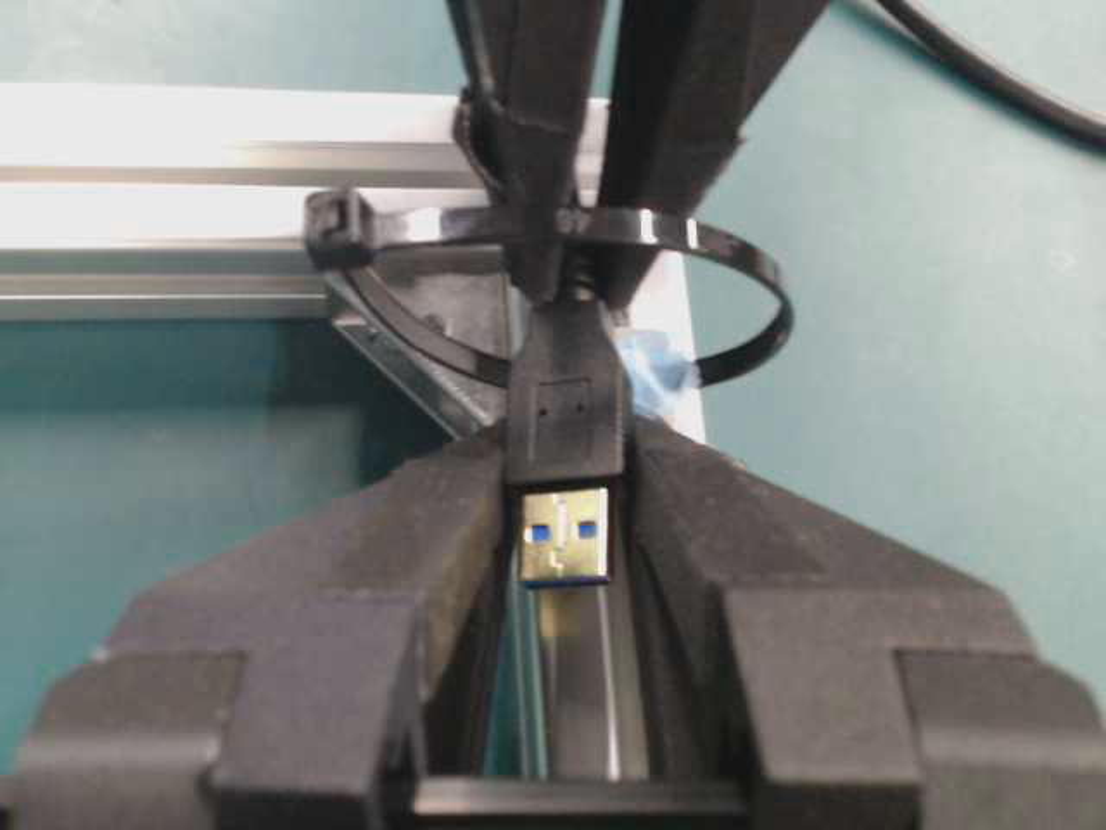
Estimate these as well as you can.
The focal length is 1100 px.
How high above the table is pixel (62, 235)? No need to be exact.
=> It's 0.03 m up.
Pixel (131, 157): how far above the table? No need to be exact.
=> It's 0.03 m up.
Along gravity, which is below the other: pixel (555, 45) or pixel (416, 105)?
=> Pixel (416, 105) is lower.
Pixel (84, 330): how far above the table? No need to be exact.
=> It's 0.00 m up.
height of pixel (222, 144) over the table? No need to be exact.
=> Its height is 0.03 m.
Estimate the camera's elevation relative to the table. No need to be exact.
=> The camera is at 0.19 m.
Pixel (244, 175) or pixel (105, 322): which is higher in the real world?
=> It's pixel (244, 175).
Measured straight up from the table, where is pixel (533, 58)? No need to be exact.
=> It's 0.10 m up.
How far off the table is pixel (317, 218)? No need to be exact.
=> Its height is 0.08 m.
